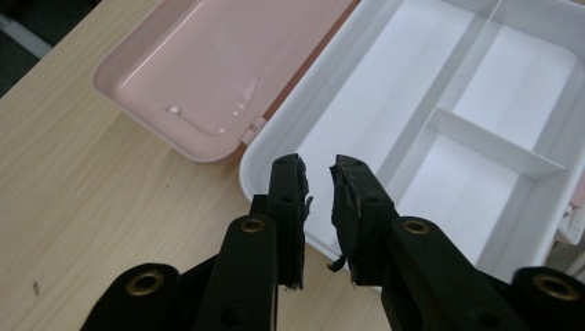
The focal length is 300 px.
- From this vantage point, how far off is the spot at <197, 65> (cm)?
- ~26.3 cm
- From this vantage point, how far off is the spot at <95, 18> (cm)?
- ~40.7 cm
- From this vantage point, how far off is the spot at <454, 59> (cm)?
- ~21.1 cm
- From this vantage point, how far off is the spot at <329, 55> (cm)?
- ~20.0 cm
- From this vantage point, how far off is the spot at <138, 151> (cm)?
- ~33.3 cm
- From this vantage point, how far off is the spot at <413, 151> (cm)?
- ~19.3 cm
